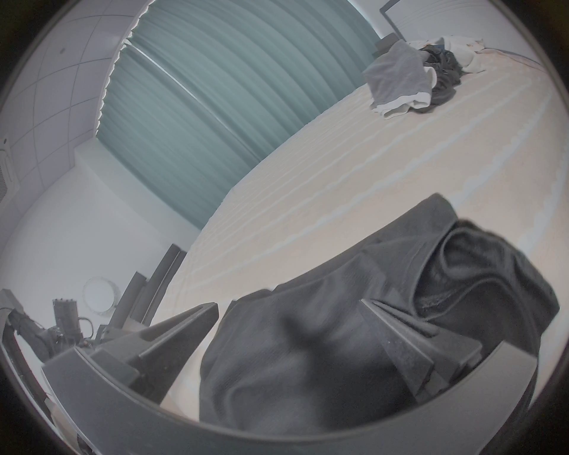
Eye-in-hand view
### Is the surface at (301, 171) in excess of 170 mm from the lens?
Yes.

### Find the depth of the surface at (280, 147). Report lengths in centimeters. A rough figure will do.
103 cm.

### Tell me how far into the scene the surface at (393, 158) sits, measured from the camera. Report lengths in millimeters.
184 mm.

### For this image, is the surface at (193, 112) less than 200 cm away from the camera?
Yes.

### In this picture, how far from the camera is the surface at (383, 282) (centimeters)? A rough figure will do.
9 cm.

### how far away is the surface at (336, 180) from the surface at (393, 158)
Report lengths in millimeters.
99 mm.

